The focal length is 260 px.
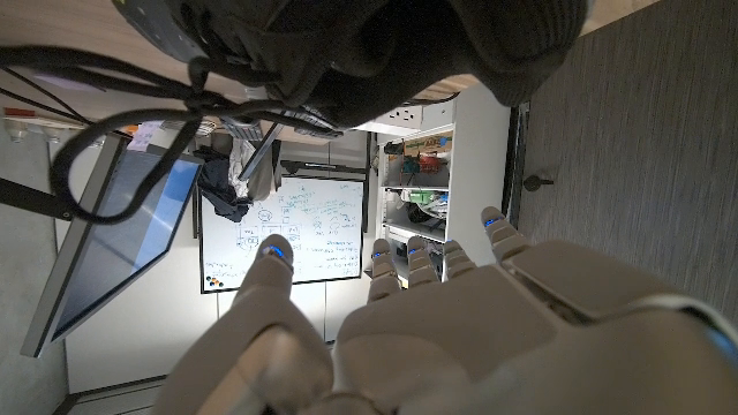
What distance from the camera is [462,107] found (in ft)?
4.735

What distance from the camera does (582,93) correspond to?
1.255 meters

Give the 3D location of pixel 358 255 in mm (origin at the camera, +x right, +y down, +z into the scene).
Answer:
(-105, 278, 2208)

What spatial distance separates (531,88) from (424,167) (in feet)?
6.623

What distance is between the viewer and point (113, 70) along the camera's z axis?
101 mm

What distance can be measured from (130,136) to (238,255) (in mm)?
1501

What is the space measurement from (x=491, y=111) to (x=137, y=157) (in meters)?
1.637

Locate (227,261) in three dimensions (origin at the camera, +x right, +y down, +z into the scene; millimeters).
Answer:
(-1017, 268, 1825)

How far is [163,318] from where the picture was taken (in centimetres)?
193.3

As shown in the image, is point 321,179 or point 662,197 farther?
point 321,179

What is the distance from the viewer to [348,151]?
218.7cm

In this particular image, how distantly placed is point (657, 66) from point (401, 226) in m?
1.592

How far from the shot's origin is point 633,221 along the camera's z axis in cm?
109.3

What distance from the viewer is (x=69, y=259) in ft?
1.399

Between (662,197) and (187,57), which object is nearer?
(187,57)

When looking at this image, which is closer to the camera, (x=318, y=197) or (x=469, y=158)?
(x=469, y=158)

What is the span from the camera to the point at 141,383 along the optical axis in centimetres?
188.7

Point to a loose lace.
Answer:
(104,126)
